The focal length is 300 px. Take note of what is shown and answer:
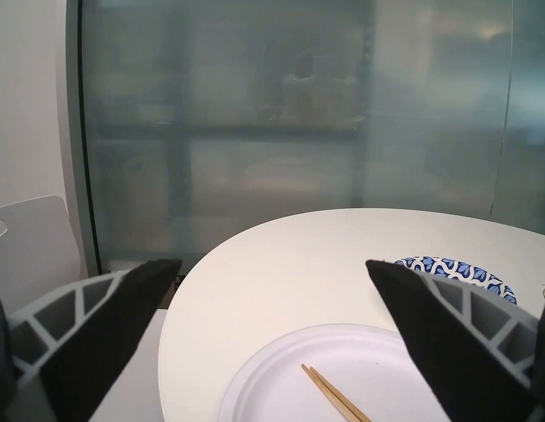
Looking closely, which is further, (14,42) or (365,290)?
(14,42)

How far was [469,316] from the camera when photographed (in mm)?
70

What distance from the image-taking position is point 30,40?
0.751 meters

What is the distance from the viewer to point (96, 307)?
7.1 centimetres

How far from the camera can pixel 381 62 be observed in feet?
2.736

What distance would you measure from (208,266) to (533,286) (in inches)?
22.64

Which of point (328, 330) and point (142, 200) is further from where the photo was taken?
point (142, 200)

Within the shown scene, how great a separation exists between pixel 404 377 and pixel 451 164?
81.3 cm

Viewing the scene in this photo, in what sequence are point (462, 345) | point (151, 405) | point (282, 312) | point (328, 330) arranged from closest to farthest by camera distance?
point (462, 345) → point (328, 330) → point (282, 312) → point (151, 405)

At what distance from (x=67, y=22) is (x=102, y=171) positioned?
46.7 cm

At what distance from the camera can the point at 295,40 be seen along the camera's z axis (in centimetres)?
82.3

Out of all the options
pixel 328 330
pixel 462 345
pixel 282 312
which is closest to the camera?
pixel 462 345

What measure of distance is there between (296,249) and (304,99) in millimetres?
492

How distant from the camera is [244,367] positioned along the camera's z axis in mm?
310

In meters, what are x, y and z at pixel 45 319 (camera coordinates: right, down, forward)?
(-0.053, 0.026, 0.064)

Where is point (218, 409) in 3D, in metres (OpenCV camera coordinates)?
(-0.051, 0.190, 0.279)

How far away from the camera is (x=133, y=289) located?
0.082 metres

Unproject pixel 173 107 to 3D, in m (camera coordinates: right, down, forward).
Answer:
(-0.305, -0.315, 0.889)

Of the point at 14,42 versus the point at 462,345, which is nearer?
the point at 462,345

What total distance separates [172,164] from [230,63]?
0.361 m

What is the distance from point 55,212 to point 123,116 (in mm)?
355

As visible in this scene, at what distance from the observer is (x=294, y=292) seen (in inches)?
18.55

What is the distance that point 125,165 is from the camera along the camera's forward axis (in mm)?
949
